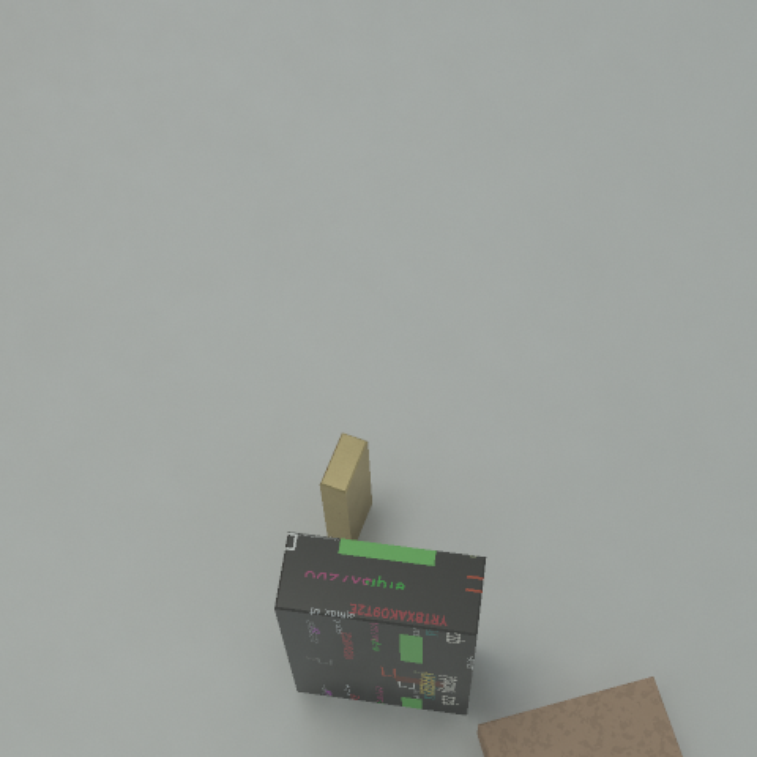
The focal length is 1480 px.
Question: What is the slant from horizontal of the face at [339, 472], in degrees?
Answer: 0°

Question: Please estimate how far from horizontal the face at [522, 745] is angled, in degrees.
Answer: 0°

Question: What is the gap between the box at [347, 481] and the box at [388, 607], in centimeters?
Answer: 3.7 centimetres

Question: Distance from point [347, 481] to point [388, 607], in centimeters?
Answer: 8.6 centimetres

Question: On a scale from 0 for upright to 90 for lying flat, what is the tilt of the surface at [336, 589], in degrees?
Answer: 90°

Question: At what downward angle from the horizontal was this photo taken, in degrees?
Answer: 64°

